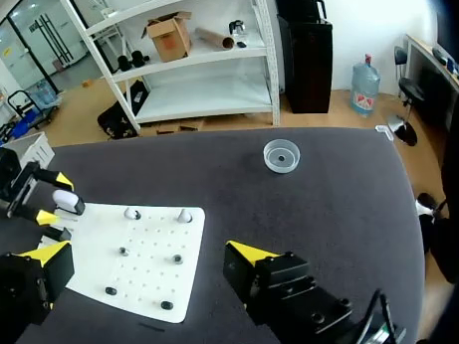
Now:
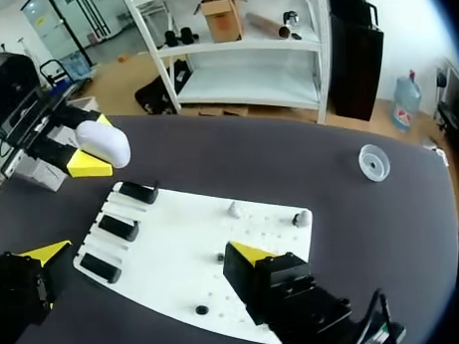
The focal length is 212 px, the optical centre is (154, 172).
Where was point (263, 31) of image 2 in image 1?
[209, 44]
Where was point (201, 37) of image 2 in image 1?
[152, 58]
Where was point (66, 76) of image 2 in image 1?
[33, 105]
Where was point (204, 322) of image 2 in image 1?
[115, 302]
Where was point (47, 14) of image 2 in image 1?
[13, 44]
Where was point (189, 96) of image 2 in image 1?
[147, 116]
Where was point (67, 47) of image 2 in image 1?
[33, 76]
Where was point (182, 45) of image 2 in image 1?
[134, 68]
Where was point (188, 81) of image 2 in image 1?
[145, 101]
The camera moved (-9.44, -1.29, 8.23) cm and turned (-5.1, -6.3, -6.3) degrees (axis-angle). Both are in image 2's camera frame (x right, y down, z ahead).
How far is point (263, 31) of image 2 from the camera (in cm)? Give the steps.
Same point in image 1: (209, 44)
Lens distortion: too large to triangulate
Depth by eye: about 97.1 cm
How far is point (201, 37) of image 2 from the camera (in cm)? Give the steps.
Same point in image 1: (152, 58)
Lens distortion: too large to triangulate
Depth by eye: about 120.0 cm
